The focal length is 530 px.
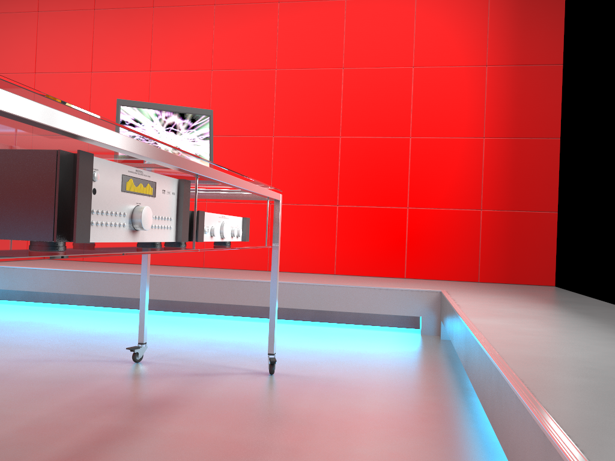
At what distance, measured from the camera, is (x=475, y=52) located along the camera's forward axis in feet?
12.1

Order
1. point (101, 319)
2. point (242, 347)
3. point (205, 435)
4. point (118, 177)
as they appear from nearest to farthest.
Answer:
point (118, 177) → point (205, 435) → point (242, 347) → point (101, 319)

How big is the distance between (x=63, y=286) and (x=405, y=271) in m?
2.27

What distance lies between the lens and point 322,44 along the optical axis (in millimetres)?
3893

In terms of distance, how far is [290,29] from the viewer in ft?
12.9

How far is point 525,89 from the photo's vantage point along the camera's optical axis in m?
3.64

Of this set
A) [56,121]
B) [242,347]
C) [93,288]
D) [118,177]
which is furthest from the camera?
[93,288]

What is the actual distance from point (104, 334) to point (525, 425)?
7.22 ft

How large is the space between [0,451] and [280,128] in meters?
3.03

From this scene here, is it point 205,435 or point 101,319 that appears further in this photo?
point 101,319

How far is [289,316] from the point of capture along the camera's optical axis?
329cm

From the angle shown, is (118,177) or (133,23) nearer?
(118,177)

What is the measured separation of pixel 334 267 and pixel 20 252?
3140mm

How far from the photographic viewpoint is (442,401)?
5.69ft

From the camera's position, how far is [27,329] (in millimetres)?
2659

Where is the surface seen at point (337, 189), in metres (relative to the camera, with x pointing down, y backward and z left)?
(-0.29, -3.85, -0.22)

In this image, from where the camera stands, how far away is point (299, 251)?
389 cm

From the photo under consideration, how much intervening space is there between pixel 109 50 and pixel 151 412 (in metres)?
3.49

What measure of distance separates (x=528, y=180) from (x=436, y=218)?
662 mm

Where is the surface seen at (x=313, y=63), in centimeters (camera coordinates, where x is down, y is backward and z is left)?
(-122, -390, -4)

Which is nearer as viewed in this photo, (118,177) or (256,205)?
(118,177)

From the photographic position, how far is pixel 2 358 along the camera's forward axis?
81.4 inches

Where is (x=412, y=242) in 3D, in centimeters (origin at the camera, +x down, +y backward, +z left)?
(8, -375, -74)
